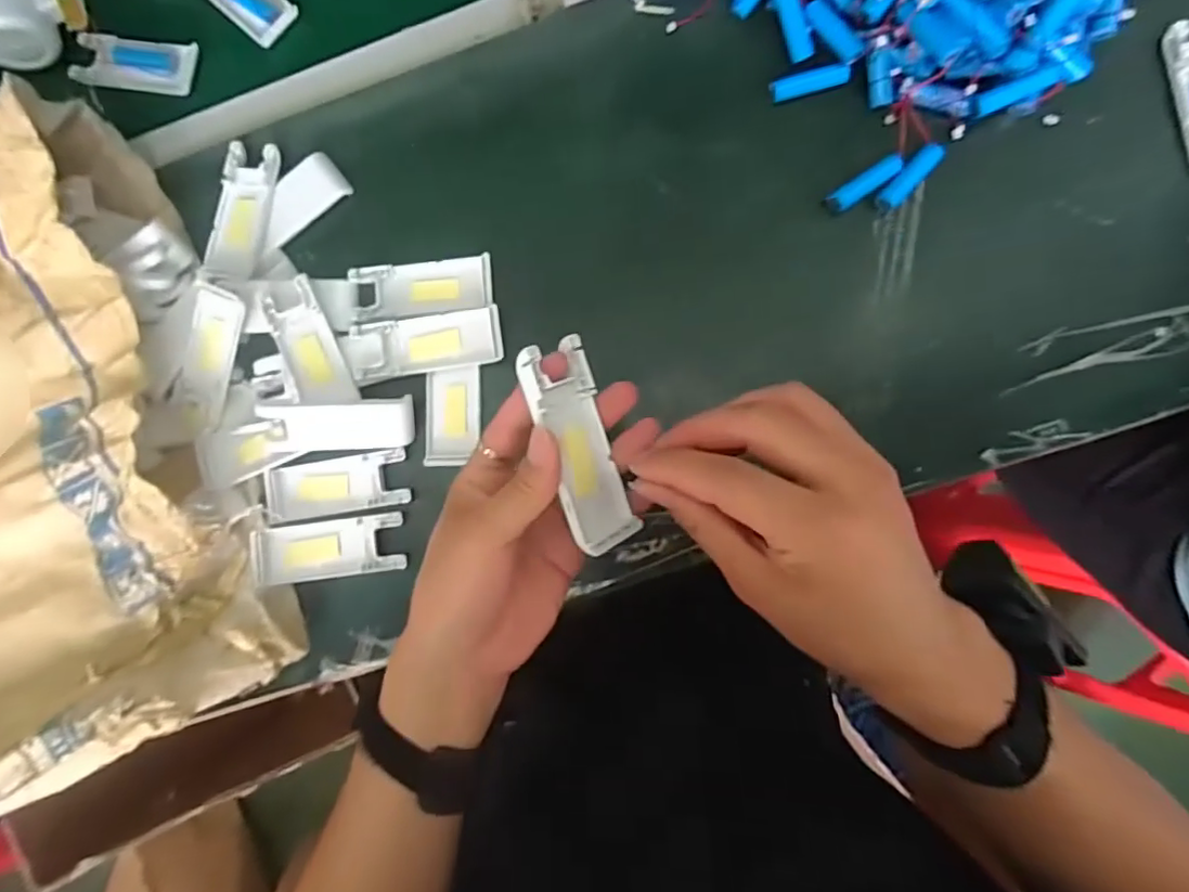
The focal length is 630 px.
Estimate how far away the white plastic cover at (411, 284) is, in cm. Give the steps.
Opposite edges: (355, 296), (492, 280)
Actual size ≈ 9.8 cm
Size in pixels = sqrt((492 - 355)^2 + (296 - 280)^2) = 138 px
Depth = focal length * actual size / size in pixels = 630 * 9.8 / 138 = 44.7 cm
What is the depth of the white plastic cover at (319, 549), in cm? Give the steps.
Opposite edges: (250, 544), (401, 525)
Actual size ≈ 10.6 cm
Size in pixels = sqrt((401 - 250)^2 + (544 - 525)^2) = 152 px
Depth = focal length * actual size / size in pixels = 630 * 10.6 / 152 = 43.9 cm
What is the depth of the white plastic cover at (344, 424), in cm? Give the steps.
Opposite edges: (259, 417), (414, 408)
Actual size ≈ 10.8 cm
Size in pixels = sqrt((414 - 259)^2 + (417 - 408)^2) = 155 px
Depth = focal length * actual size / size in pixels = 630 * 10.8 / 155 = 43.9 cm
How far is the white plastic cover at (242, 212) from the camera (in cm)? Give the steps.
Opposite edges: (265, 145), (235, 283)
Actual size ≈ 10.4 cm
Size in pixels = sqrt((265 - 235)^2 + (283 - 145)^2) = 141 px
Depth = focal length * actual size / size in pixels = 630 * 10.4 / 141 = 46.5 cm
